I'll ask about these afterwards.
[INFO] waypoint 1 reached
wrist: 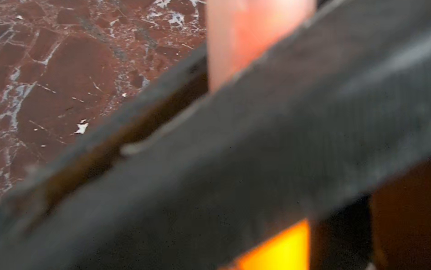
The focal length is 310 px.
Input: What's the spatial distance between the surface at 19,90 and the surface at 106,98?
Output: roughly 0.08 metres
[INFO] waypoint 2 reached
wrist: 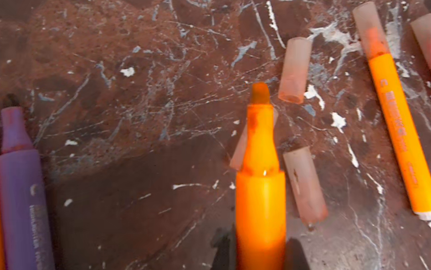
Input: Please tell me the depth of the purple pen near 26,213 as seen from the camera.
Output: roughly 0.15 metres
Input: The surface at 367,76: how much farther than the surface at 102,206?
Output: roughly 0.03 metres
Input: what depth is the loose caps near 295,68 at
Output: roughly 0.17 metres
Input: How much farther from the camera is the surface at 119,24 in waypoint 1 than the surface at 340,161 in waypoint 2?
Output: 0.22 metres
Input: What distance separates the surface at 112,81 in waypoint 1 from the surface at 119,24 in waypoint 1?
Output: roughly 0.09 metres
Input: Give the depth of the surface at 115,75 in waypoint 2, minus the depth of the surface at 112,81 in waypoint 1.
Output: -0.19 metres
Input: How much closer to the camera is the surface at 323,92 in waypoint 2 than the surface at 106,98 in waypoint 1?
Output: 0.16 metres
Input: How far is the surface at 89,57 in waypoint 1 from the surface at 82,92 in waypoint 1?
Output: roughly 0.05 metres
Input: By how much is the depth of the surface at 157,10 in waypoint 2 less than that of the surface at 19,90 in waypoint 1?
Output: 0.16 metres
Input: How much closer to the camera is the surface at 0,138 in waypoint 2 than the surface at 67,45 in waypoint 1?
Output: 0.21 metres
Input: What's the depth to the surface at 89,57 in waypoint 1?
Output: roughly 0.37 metres
